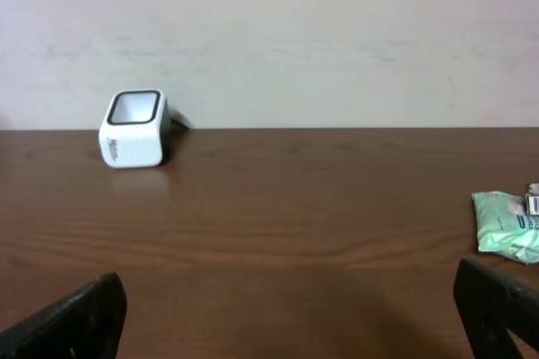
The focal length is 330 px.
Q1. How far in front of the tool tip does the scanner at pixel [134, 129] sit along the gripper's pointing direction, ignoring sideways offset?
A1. 35.9 centimeters

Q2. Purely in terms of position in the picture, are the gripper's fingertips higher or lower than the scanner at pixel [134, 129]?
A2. lower

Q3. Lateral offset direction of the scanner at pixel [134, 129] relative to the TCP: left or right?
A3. left

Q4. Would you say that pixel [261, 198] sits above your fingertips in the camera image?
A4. yes

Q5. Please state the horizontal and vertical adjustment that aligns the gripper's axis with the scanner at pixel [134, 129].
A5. left 20.5 centimeters, then down 5.2 centimeters

